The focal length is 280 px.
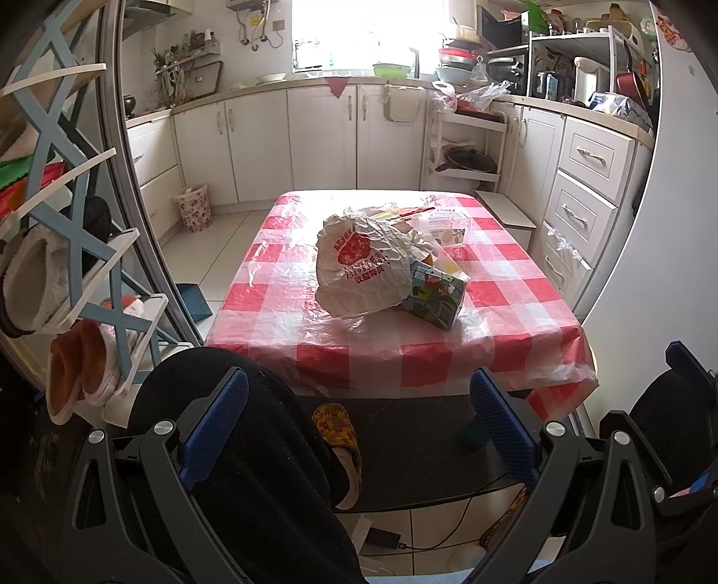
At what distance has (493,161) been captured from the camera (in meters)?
1.247

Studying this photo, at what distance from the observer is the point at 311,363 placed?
281 millimetres

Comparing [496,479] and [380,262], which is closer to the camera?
[380,262]

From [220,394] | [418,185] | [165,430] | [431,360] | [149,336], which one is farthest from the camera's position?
[418,185]

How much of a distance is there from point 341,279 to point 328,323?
0.177 feet

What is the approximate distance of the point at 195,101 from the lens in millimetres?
1114

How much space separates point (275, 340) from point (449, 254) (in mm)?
311

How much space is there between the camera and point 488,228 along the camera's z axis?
52.8 cm

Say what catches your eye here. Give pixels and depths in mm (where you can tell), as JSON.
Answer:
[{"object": "red-and-white checked cloth", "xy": [502, 341], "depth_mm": 290}, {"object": "clear plastic box", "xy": [444, 227]}, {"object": "blue-and-white shoe rack", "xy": [76, 258]}, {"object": "colourful drink carton", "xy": [433, 296], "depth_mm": 299}, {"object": "small patterned bin", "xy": [193, 207], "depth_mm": 1363}]

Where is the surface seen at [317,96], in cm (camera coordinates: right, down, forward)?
(-21.0, -103.2, 118.7)

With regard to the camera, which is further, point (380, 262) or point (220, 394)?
point (380, 262)

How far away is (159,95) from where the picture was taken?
4.129 ft

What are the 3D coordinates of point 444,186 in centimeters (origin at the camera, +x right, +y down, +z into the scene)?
(45.1, -54.9, 131.6)

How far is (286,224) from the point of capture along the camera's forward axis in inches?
20.56

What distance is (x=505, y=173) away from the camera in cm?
116.4

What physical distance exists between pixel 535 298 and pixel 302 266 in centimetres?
35.8

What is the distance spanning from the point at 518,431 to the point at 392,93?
1427 mm

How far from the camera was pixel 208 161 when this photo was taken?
4.499 ft
